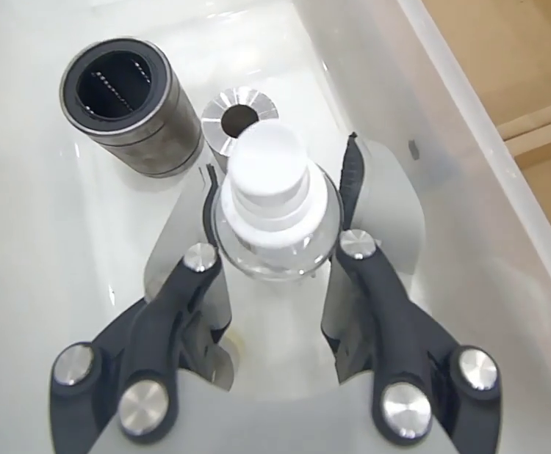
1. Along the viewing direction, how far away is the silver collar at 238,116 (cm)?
Around 17.0 centimeters
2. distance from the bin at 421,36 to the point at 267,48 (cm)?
Around 13.2 centimeters
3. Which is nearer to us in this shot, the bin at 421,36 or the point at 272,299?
The bin at 421,36
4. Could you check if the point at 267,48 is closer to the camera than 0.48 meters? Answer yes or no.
Yes
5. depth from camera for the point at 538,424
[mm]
Around 136 millimeters
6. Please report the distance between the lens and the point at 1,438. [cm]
Around 12.9 centimeters
